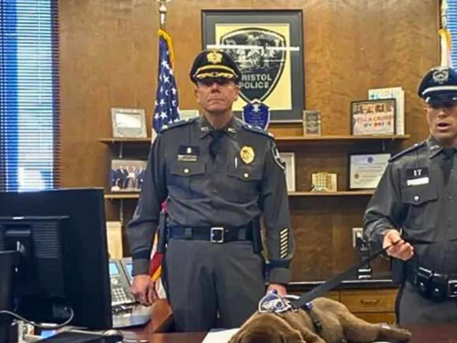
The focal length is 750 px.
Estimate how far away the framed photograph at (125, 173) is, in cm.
429.7
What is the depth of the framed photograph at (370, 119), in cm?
439.1
